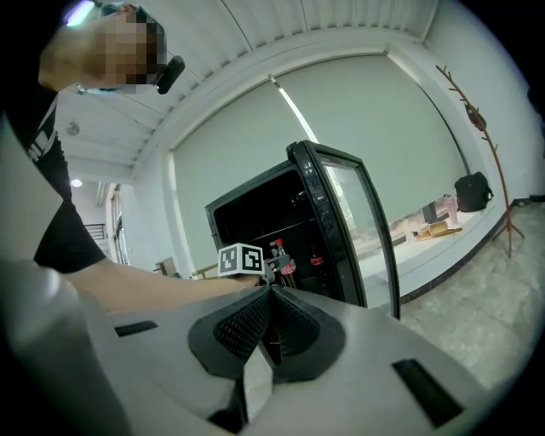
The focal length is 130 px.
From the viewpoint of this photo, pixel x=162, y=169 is 1374mm away.
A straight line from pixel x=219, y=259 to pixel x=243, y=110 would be 1620mm long.
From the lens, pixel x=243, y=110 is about 1174mm away.
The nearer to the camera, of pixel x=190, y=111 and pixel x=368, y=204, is pixel x=368, y=204.
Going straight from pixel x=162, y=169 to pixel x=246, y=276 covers 2006mm.
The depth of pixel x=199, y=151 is 1360mm.
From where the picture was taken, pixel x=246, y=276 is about 261mm away.
